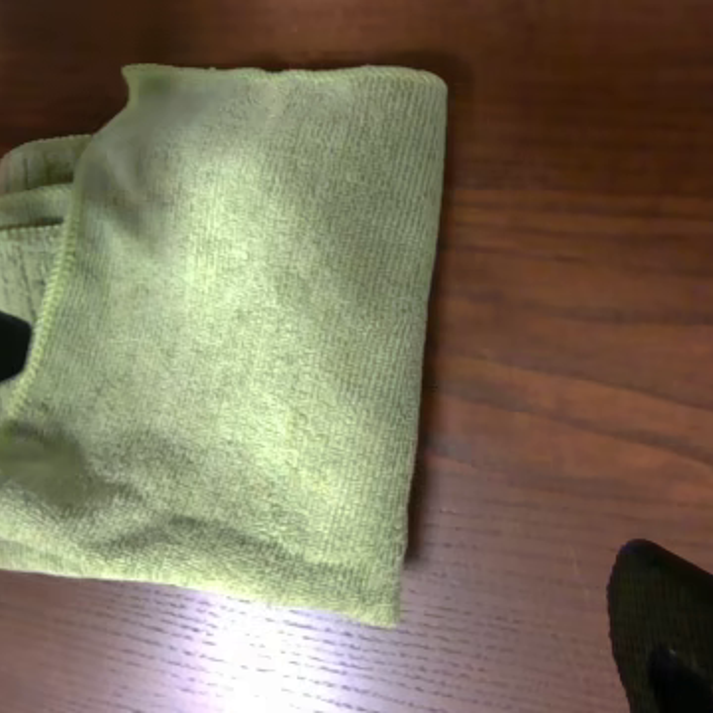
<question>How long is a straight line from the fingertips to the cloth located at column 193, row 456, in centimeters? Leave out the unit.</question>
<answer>11.2</answer>
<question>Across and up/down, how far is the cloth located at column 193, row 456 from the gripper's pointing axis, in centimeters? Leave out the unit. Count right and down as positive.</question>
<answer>(-3.1, 4.3)</answer>
